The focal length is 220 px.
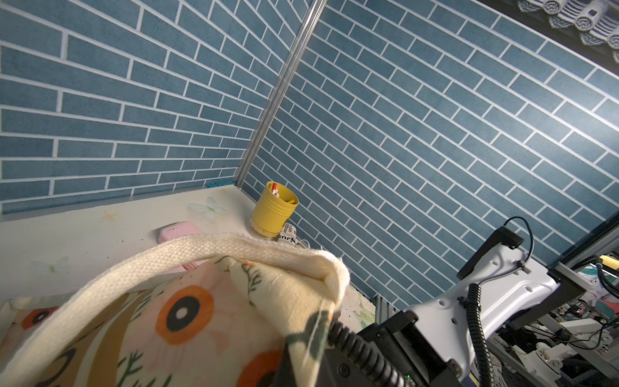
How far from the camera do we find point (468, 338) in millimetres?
215

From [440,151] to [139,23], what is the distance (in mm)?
781

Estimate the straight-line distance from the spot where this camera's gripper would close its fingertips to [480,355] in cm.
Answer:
20.6

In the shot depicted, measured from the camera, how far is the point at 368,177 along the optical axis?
0.759 metres

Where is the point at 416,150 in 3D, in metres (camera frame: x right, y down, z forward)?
(0.364, -0.170, 0.693)

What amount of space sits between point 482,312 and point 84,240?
62.4 centimetres

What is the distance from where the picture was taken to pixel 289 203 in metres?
0.686

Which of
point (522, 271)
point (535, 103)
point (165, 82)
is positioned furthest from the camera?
point (535, 103)

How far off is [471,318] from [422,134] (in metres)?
0.591

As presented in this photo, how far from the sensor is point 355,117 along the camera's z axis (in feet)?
2.418

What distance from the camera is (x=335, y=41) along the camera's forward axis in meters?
0.714

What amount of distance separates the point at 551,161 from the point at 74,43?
1058mm

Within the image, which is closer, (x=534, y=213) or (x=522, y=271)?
(x=522, y=271)

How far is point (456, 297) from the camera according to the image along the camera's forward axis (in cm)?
26.0

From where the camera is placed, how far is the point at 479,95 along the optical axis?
0.614 m

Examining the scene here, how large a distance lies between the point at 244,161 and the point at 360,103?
48.6cm

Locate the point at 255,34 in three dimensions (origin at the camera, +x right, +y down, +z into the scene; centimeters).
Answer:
(-12.7, -43.4, 58.0)

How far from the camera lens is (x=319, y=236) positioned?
2.847 feet

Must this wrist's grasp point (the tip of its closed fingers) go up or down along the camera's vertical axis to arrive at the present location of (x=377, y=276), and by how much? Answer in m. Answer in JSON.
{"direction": "down", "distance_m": 0.194}

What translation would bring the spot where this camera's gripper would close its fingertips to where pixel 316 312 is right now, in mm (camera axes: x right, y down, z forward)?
(5, -13, -14)

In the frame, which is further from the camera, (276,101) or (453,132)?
(276,101)

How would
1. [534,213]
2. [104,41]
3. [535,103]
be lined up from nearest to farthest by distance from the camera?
[104,41] → [535,103] → [534,213]

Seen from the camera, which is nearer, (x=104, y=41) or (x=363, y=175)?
(x=104, y=41)

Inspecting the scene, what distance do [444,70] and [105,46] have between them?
0.795 m

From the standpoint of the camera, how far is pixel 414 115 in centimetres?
67.6

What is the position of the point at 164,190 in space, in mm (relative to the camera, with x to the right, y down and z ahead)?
(-410, -48, 643)

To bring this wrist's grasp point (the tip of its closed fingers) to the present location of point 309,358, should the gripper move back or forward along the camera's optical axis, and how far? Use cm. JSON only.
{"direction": "back", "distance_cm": 2.5}
